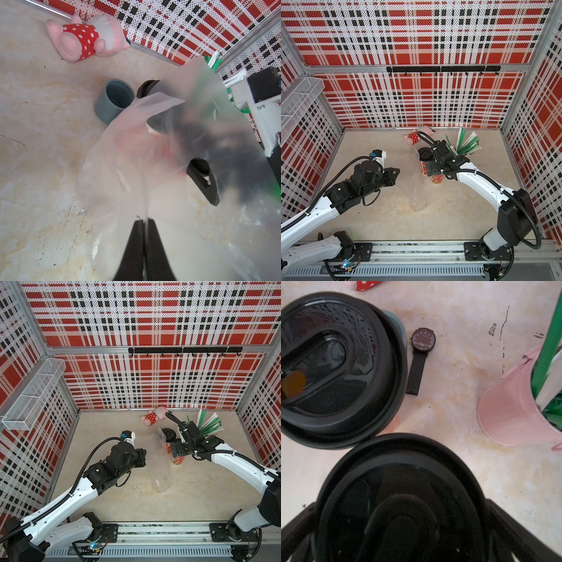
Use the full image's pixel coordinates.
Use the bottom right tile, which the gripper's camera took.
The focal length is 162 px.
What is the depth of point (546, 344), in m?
0.11
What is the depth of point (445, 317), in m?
0.28
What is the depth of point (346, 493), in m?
0.08
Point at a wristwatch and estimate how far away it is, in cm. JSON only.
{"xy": [419, 356], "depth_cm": 27.4}
